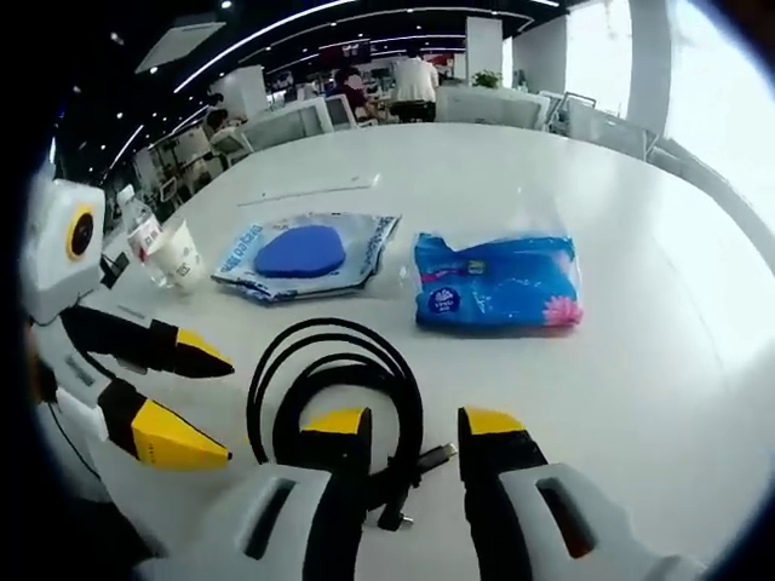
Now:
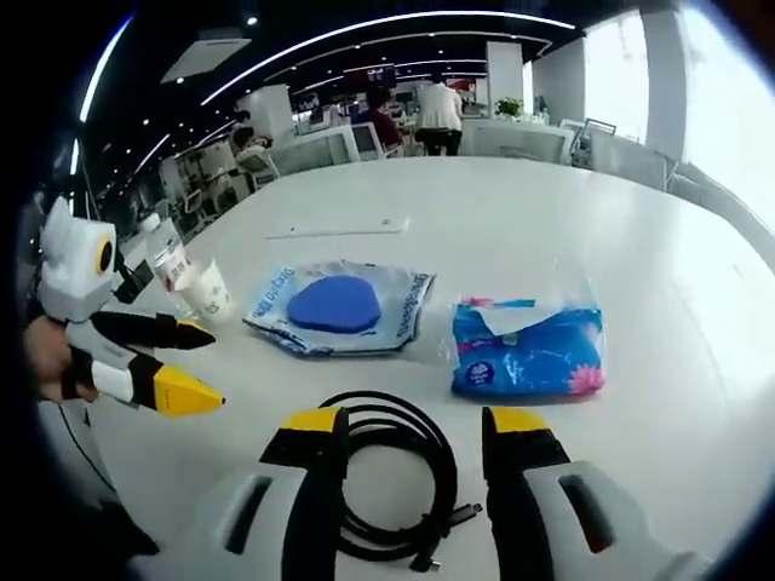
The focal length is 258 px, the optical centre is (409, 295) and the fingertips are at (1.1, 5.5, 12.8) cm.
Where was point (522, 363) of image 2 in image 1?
[490, 292]
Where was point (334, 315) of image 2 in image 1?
[299, 261]
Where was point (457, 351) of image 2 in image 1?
[419, 280]
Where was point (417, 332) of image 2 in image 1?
[380, 266]
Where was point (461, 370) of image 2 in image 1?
[424, 297]
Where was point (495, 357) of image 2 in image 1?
[461, 284]
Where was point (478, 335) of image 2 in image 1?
[443, 265]
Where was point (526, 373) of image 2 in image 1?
[494, 302]
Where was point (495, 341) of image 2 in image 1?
[461, 270]
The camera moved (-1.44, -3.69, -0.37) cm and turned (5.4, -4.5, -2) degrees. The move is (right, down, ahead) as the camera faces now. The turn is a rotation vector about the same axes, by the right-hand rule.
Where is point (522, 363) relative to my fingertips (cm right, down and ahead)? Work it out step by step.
In image 1: (490, 292)
Lens distortion: too large to triangulate
Estimated depth ≈ 18.3 cm
Right of the camera ≈ 8.8 cm
Down from the camera ≈ 5.3 cm
Offset = (right, down, depth) - fingertips = (8.8, 5.3, 18.3) - (1.1, 5.5, 12.8) = (7.7, -0.2, 5.5) cm
Is that point where the fingertips would close? no
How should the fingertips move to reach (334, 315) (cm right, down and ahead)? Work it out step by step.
In image 1: (299, 261)
Lens distortion: too large to triangulate
Estimated depth ≈ 26.5 cm
Right of the camera ≈ -7.9 cm
Down from the camera ≈ 2.1 cm
Offset = (right, down, depth) - fingertips = (-7.9, 2.1, 26.5) - (1.1, 5.5, 12.8) = (-9.0, -3.4, 13.7) cm
Is that point where the fingertips would close? no
